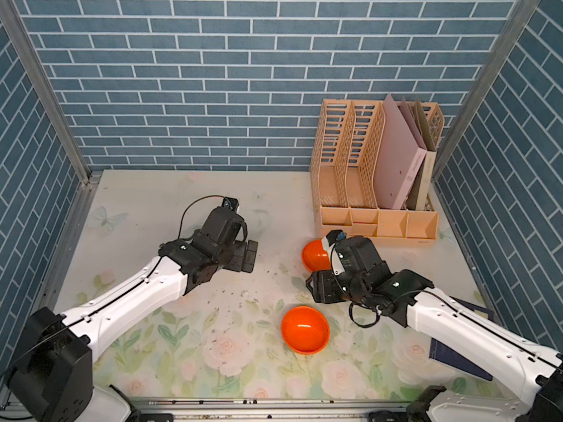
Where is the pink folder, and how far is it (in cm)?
(403, 155), 89.5 cm
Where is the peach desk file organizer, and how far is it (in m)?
(435, 117), 1.045 m
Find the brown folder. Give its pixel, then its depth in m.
(419, 199), 0.988 m
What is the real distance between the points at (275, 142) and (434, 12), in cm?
52.8
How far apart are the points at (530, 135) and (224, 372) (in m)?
0.902
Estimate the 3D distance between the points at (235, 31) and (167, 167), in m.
0.527
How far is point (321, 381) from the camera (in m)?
0.823
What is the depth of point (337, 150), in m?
1.181
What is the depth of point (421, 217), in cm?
102.2
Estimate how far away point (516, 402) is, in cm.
51.6
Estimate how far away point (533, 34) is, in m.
0.846
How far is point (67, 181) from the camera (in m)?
1.185
